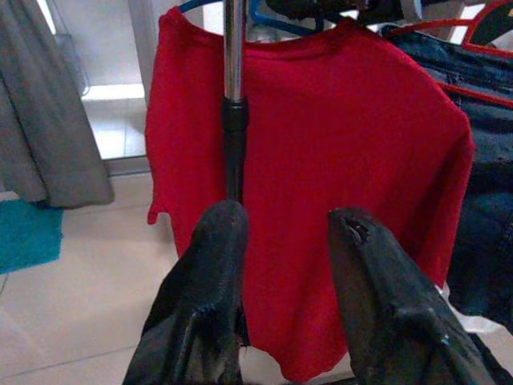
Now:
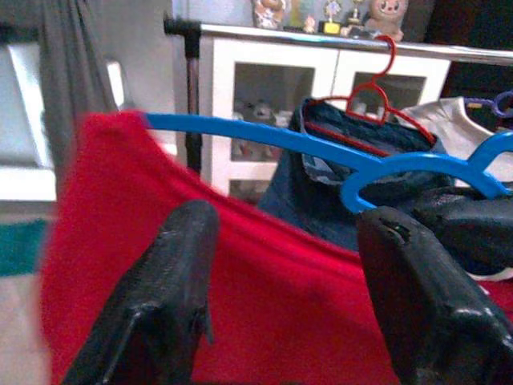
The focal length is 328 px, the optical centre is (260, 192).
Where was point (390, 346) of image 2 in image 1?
on the gripper
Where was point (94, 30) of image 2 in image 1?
out of view
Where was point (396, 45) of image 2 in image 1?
out of view
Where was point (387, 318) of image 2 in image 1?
on the gripper
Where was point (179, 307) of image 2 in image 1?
on the gripper
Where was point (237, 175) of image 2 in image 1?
hidden
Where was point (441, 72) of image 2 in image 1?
out of view
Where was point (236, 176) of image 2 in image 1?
hidden
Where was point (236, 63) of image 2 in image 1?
out of view
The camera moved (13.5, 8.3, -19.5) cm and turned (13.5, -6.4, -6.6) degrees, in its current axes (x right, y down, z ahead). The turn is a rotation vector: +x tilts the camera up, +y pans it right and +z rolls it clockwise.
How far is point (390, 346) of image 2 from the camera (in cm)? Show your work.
In image 1: it moves with the camera, so can't triangulate
Depth: about 7.9 cm
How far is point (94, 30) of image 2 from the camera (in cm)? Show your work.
In image 1: out of view, so can't triangulate
Depth: about 101.5 cm
